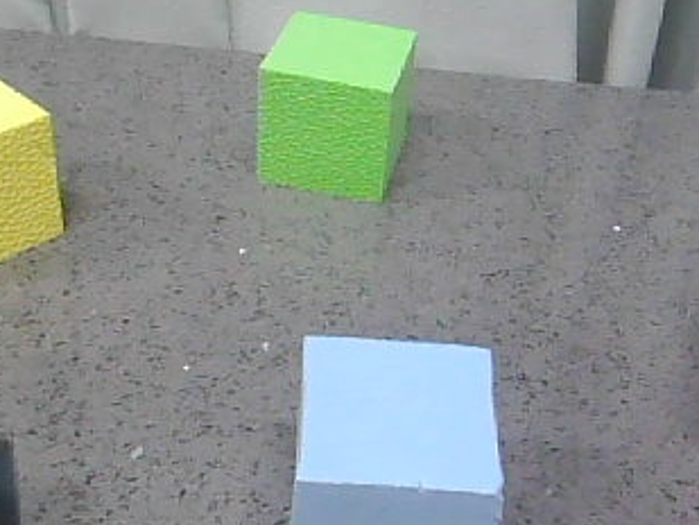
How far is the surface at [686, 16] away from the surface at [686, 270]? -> distance from the surface at [686, 16] to the surface at [686, 270] is roughly 8.1 inches
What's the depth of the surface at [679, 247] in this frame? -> The surface at [679, 247] is at a depth of 19.9 inches.
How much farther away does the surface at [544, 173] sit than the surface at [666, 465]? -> The extra depth of the surface at [544, 173] over the surface at [666, 465] is 5.9 inches.
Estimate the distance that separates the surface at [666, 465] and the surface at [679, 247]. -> The segment joining the surface at [666, 465] and the surface at [679, 247] has a length of 5.5 inches.
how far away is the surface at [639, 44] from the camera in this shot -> The image puts the surface at [639, 44] at a depth of 24.4 inches.
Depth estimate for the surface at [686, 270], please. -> The surface at [686, 270] lies at roughly 19.4 inches from the camera.
